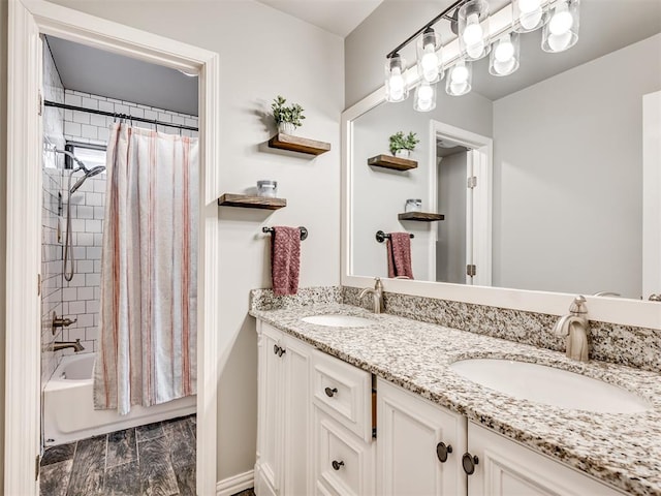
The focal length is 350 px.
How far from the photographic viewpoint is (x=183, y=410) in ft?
8.11

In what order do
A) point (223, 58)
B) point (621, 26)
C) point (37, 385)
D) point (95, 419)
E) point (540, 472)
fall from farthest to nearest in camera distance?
point (95, 419) > point (223, 58) > point (37, 385) > point (621, 26) > point (540, 472)

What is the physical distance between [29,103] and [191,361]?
179 centimetres

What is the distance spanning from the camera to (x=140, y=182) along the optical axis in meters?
2.35

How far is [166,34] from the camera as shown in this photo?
5.25 ft

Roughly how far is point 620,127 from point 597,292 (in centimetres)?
47

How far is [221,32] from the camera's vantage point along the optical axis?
1.73 m

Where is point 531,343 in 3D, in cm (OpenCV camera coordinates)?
(65, 31, 112)

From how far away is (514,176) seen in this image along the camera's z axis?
1230 millimetres

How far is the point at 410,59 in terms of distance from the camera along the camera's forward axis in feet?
5.49

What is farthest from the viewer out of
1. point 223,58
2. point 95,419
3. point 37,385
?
point 95,419

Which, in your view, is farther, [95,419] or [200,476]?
[95,419]

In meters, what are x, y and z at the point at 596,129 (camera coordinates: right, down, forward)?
(0.78, -0.35, 1.02)

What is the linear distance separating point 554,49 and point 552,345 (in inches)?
36.8

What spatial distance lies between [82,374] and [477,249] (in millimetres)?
2942

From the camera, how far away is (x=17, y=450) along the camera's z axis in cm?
134

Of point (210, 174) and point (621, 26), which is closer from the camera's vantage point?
point (621, 26)

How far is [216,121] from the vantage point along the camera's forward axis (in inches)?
66.4

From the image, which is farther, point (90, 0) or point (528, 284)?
point (90, 0)

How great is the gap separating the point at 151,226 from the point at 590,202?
2.40 meters

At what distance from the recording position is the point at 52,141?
2.35 meters

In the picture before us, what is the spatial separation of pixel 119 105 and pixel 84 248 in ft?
4.19

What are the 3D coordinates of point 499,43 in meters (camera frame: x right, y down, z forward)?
(0.61, -0.73, 1.24)
